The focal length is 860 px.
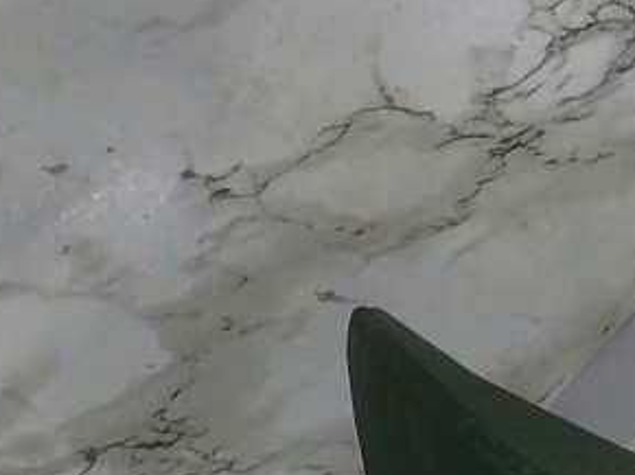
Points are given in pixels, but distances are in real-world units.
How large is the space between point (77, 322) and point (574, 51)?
0.15 metres

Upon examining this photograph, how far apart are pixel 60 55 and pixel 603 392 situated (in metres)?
0.18

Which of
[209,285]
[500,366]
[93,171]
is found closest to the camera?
[93,171]

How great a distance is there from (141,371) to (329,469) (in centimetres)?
7.0

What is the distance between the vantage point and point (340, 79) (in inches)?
8.46

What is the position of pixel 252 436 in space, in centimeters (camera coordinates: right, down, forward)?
(-2.0, 5.9, 25.7)

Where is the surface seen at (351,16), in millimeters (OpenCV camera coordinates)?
(8, -53, 208)

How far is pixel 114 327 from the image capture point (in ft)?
0.76

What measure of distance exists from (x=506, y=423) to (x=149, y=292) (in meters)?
0.15

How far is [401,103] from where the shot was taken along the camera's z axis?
222mm

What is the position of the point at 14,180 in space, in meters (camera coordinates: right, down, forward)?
(-0.076, -0.014, 0.206)

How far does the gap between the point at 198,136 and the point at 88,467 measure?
0.11 meters

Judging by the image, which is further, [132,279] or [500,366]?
[500,366]

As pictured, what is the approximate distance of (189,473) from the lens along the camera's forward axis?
258 mm

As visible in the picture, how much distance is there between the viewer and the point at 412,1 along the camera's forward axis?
21.0 cm

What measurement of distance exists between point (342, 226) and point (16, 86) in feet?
0.30

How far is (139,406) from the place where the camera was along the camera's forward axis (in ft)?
0.80

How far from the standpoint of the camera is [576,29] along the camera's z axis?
224mm

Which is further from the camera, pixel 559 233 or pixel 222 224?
pixel 559 233

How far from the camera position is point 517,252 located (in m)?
0.25

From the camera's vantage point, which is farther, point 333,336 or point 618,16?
point 333,336

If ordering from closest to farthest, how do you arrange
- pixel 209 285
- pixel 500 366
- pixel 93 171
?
pixel 93 171 → pixel 209 285 → pixel 500 366

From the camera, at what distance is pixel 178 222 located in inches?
8.72
